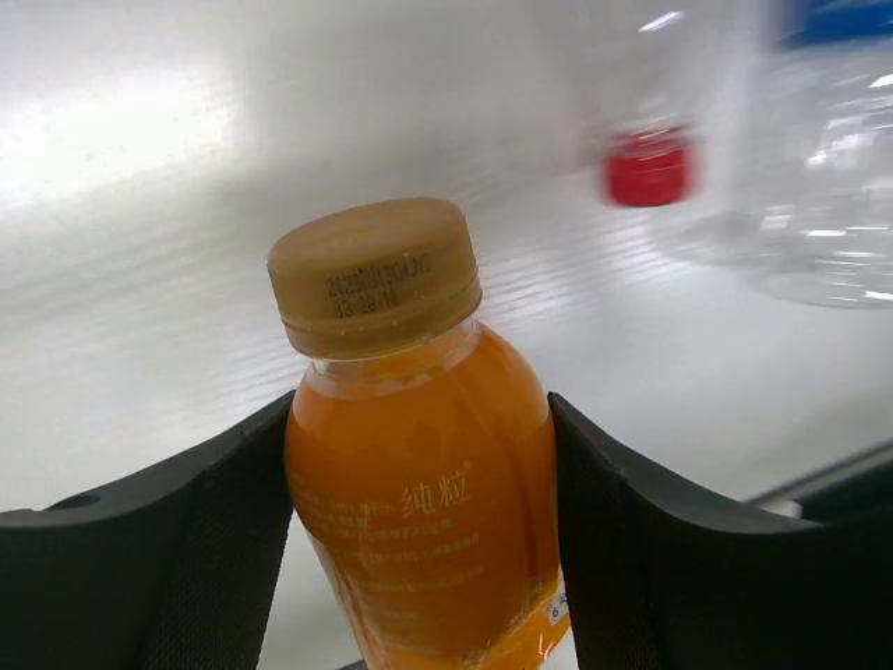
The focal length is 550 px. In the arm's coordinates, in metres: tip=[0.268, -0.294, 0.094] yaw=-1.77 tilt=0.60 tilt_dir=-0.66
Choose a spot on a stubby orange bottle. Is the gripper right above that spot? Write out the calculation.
Stubby orange bottle: at (419, 473)
Going straight down, the gripper lands at: (424, 401)
Error right in the picture: about -0.012 m
Error up in the picture: about 0.007 m (measured parallel to the ground, though from here the point appears below the landing spot)
Picture right, in the arm's axes = (cos(yaw), sin(yaw)) = (cos(-1.77), sin(-1.77)) = (-0.198, -0.980)
Picture up, in the arm's axes = (-sin(yaw), cos(yaw)) = (0.980, -0.198)
Move = error right * picture right + error up * picture up = -0.012 * (-0.198, -0.980) + 0.007 * (0.980, -0.198) = (0.009, 0.010) m
Goal = tip + move = (0.268, -0.294) + (0.009, 0.010) = (0.277, -0.284) m
Distance to move = sqrt(0.009^2 + 0.010^2) = 0.013 m
Lined up (within 0.02 m)? 0.013 < 0.02, so yes
